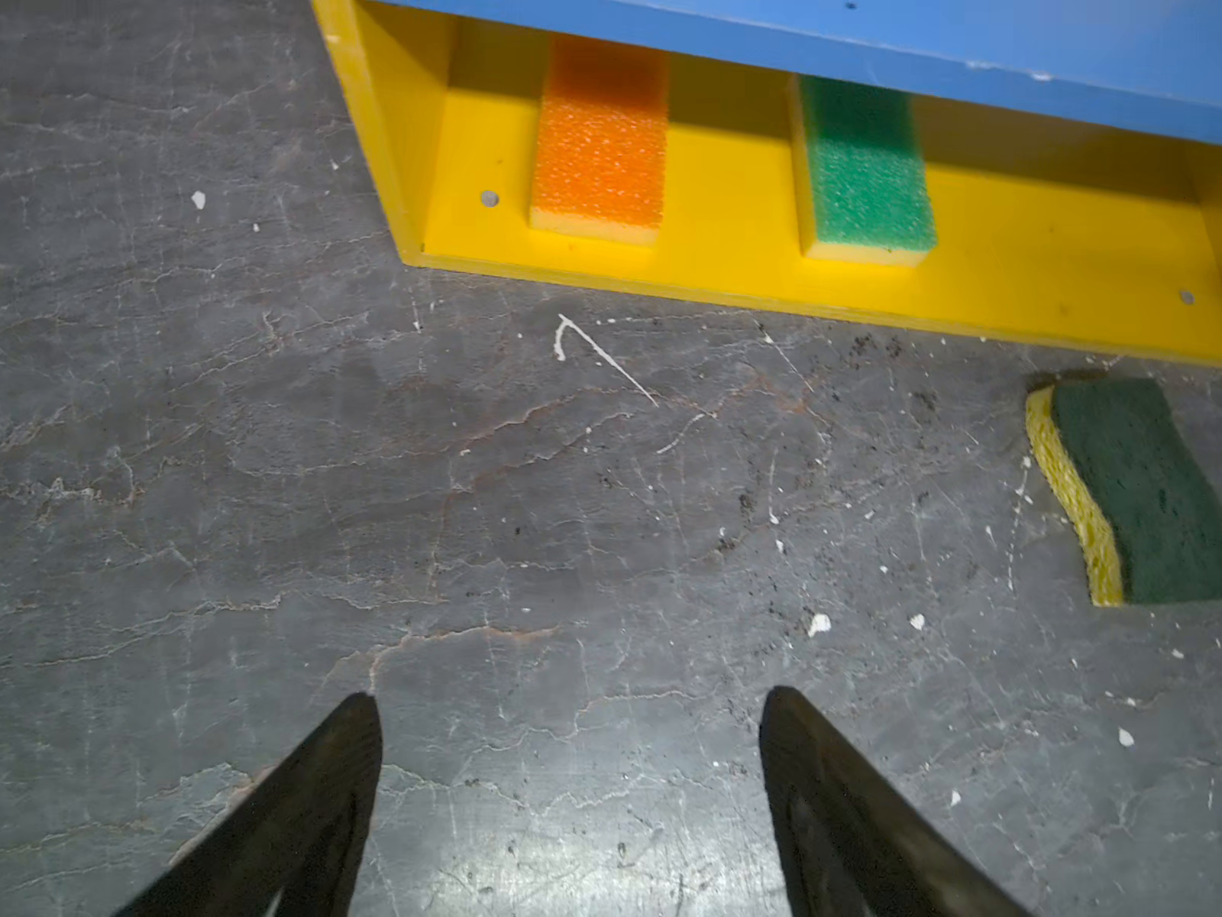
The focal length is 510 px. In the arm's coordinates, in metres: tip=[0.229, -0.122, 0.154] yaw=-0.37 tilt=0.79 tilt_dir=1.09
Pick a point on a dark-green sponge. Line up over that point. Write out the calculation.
Dark-green sponge: at (1146, 482)
Where the gripper would land: (530, 665)
Gap right in the image ~ 0.315 m
Gap up in the image ~ 0.079 m
Image right, in the arm's axes = (cos(yaw), sin(yaw)) = (cos(-0.37), sin(-0.37)) = (0.932, -0.362)
Image up, in the arm's axes = (-sin(yaw), cos(yaw)) = (0.362, 0.932)
Move = gap right * image right + gap up * image up = 0.315 * (0.932, -0.362) + 0.079 * (0.362, 0.932) = (0.322, -0.040) m
New position = tip + move = (0.229, -0.122) + (0.322, -0.040) = (0.551, -0.162) m
Distance to move = sqrt(0.322**2 + (-0.040)**2) = 0.324 m
Lined up already (within 0.02 m)? 0.324 >= 0.02, so no
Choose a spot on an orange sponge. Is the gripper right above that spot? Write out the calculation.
Orange sponge: at (606, 87)
Where the gripper would land: (530, 665)
Gap right in the image ~ 0.033 m
Gap up in the image ~ 0.275 m
Image right, in the arm's axes = (cos(yaw), sin(yaw)) = (cos(-0.37), sin(-0.37)) = (0.932, -0.362)
Image up, in the arm's axes = (-sin(yaw), cos(yaw)) = (0.362, 0.932)
Move = gap right * image right + gap up * image up = 0.033 * (0.932, -0.362) + 0.275 * (0.362, 0.932) = (0.130, 0.244) m
New position = tip + move = (0.229, -0.122) + (0.130, 0.244) = (0.359, 0.122) m
Distance to move = sqrt(0.130**2 + 0.244**2) = 0.276 m
Lined up (within 0.02 m)? 0.276 >= 0.02, so no
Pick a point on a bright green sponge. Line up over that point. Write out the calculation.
Bright green sponge: at (866, 218)
Where the gripper would land: (530, 665)
Gap right in the image ~ 0.175 m
Gap up in the image ~ 0.210 m
Image right, in the arm's axes = (cos(yaw), sin(yaw)) = (cos(-0.37), sin(-0.37)) = (0.932, -0.362)
Image up, in the arm's axes = (-sin(yaw), cos(yaw)) = (0.362, 0.932)
Move = gap right * image right + gap up * image up = 0.175 * (0.932, -0.362) + 0.210 * (0.362, 0.932) = (0.239, 0.132) m
New position = tip + move = (0.229, -0.122) + (0.239, 0.132) = (0.468, 0.010) m
Distance to move = sqrt(0.239**2 + 0.132**2) = 0.273 m
Lined up already (within 0.02 m)? 0.273 >= 0.02, so no
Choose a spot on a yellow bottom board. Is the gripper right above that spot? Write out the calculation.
Yellow bottom board: at (1074, 256)
Where the gripper would land: (530, 665)
Gap right in the image ~ 0.327 m
Gap up in the image ~ 0.214 m
Image right, in the arm's axes = (cos(yaw), sin(yaw)) = (cos(-0.37), sin(-0.37)) = (0.932, -0.362)
Image up, in the arm's axes = (-sin(yaw), cos(yaw)) = (0.362, 0.932)
Move = gap right * image right + gap up * image up = 0.327 * (0.932, -0.362) + 0.214 * (0.362, 0.932) = (0.382, 0.081) m
New position = tip + move = (0.229, -0.122) + (0.382, 0.081) = (0.611, -0.041) m
Distance to move = sqrt(0.382**2 + 0.081**2) = 0.390 m
Lined up (within 0.02 m)? 0.390 >= 0.02, so no
